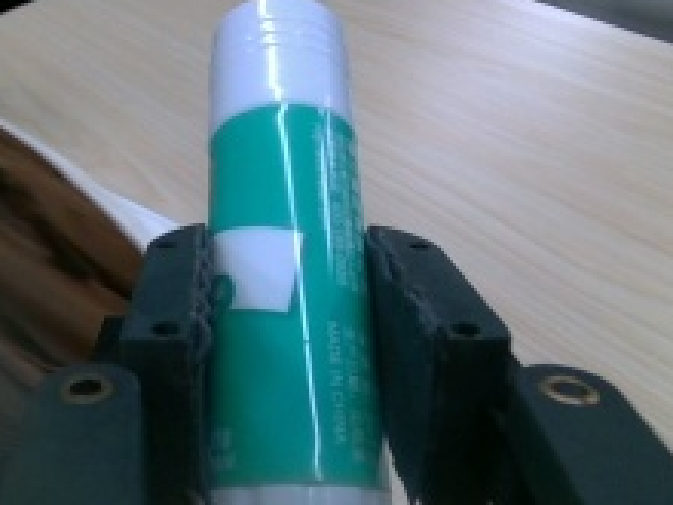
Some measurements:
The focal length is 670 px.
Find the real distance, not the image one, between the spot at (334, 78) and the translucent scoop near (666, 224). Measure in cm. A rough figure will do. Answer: no translucent scoop in this image
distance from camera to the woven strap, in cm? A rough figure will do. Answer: can't see any woven strap
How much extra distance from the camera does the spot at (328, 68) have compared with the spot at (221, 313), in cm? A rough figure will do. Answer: 4
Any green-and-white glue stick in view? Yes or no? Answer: yes
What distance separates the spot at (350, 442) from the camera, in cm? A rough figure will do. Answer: 9
